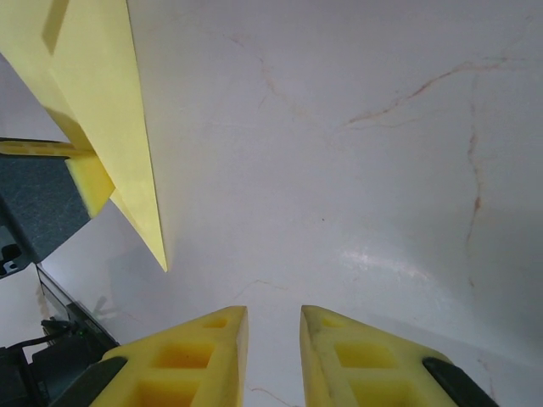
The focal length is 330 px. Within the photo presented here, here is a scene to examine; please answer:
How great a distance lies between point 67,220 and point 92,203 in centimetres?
1.5

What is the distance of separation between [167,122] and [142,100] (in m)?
0.029

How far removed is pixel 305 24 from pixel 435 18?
0.139ft

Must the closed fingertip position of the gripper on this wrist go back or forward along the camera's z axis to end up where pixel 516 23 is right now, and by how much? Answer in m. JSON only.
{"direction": "back", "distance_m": 0.020}

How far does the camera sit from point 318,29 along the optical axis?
0.355 ft

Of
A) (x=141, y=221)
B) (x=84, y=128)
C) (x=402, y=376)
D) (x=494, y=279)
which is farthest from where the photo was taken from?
(x=141, y=221)

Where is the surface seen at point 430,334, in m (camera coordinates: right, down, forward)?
(0.052, 0.042, 0.106)

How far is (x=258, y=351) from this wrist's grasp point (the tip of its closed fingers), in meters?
0.094

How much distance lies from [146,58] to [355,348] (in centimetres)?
18.2

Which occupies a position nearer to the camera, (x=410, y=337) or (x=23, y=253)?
(x=410, y=337)

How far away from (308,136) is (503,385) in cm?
9.7

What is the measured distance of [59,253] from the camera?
1.540ft

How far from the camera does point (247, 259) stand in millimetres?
164

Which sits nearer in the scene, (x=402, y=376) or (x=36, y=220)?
(x=402, y=376)

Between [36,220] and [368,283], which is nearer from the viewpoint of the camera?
[368,283]

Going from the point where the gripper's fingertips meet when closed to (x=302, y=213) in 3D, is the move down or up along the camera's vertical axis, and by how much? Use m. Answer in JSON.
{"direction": "up", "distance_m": 0.030}

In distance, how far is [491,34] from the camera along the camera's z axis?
0.255ft

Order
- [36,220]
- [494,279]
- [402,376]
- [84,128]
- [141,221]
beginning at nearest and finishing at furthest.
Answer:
[402,376], [494,279], [36,220], [84,128], [141,221]

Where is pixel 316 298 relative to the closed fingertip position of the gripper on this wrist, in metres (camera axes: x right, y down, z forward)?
(0.018, 0.006, 0.044)

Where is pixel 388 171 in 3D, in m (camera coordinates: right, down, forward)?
(0.037, -0.010, 0.103)

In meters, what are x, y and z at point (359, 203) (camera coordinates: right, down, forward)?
(0.030, 0.000, 0.113)

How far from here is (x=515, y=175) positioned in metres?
0.081

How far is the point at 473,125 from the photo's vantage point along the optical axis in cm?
8.5

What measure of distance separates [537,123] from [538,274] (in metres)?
0.037

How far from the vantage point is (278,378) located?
169mm

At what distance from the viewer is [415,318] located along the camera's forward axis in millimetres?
109

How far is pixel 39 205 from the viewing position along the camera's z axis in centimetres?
16.2
